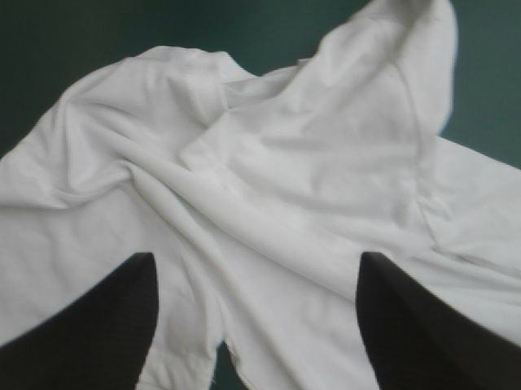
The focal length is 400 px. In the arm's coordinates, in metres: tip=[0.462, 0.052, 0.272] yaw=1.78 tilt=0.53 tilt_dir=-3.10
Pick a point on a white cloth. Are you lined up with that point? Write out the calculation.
White cloth: at (257, 184)
Going straight down, the gripper lands at: (236, 255)
Offset right in the image ≈ 0.017 m
Offset up in the image ≈ 0.053 m
Image right, in the arm's axes = (cos(yaw), sin(yaw)) = (cos(1.78), sin(1.78)) = (-0.208, 0.978)
Image up, in the arm's axes = (-sin(yaw), cos(yaw)) = (-0.978, -0.208)
Move = offset right × image right + offset up × image up = 0.017 × (-0.208, 0.978) + 0.053 × (-0.978, -0.208) = (-0.055, 0.006) m
Goal = tip + move = (0.462, 0.052) + (-0.055, 0.006) = (0.407, 0.058) m
Distance to move = √((-0.055)² + 0.006²) = 0.055 m
Lined up (within 0.02 m)? 0.055 ≥ 0.02, so no
